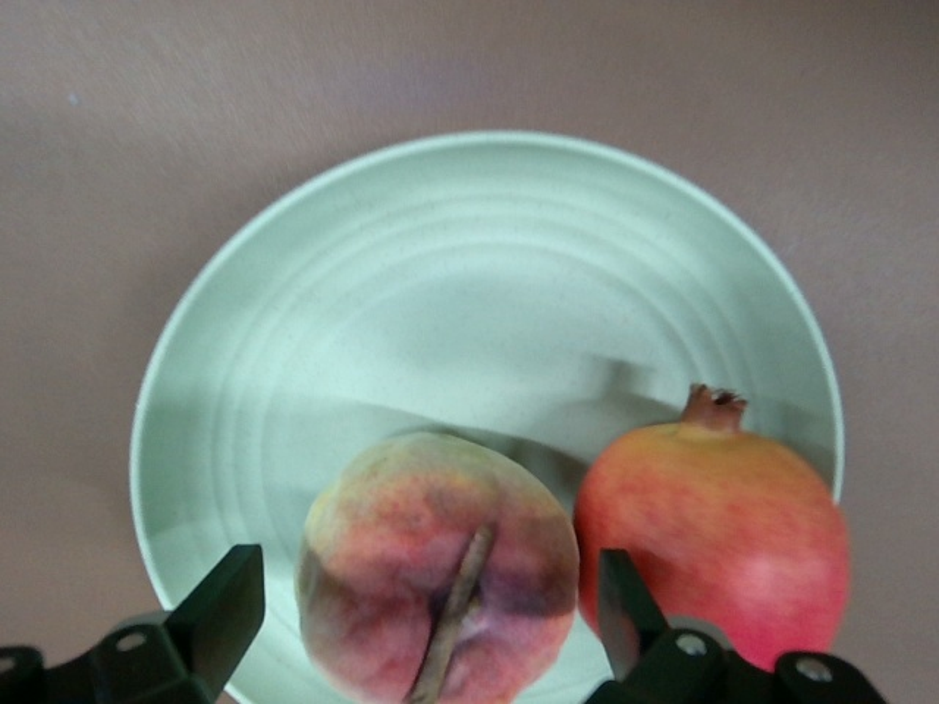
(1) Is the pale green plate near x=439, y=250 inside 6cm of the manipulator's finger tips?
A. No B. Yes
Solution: A
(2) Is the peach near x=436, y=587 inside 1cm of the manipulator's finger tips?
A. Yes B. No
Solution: B
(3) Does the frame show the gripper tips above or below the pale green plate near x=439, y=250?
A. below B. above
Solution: A
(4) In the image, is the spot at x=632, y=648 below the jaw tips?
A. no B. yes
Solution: B
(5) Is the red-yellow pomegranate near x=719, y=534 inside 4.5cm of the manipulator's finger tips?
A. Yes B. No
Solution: B
